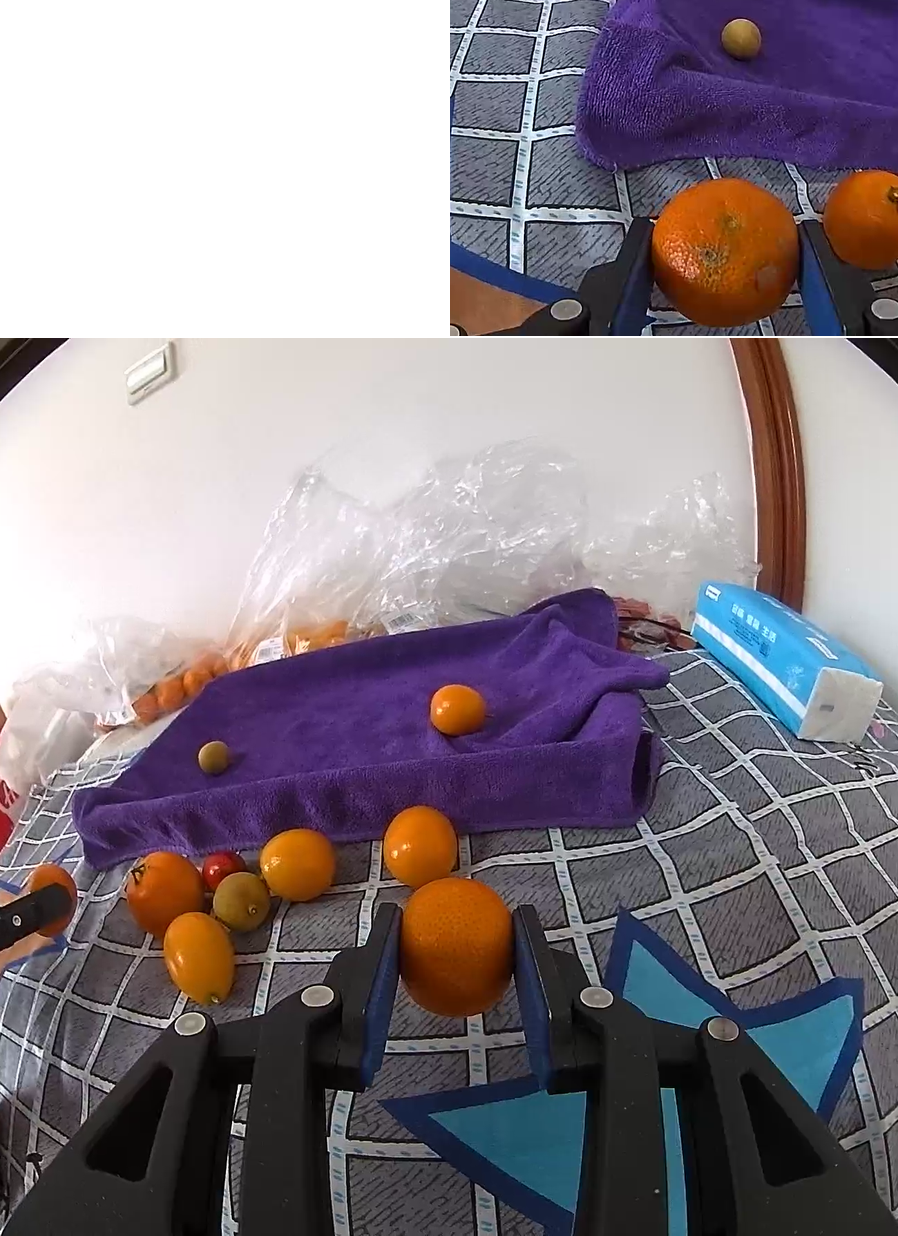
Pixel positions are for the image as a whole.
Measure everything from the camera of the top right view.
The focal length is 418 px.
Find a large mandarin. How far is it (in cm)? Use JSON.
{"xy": [726, 250], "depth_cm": 9.4}
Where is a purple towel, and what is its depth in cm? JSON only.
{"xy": [800, 74], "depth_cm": 26.2}
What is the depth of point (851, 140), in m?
0.199
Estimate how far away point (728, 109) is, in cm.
16.8
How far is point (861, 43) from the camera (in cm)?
32.9
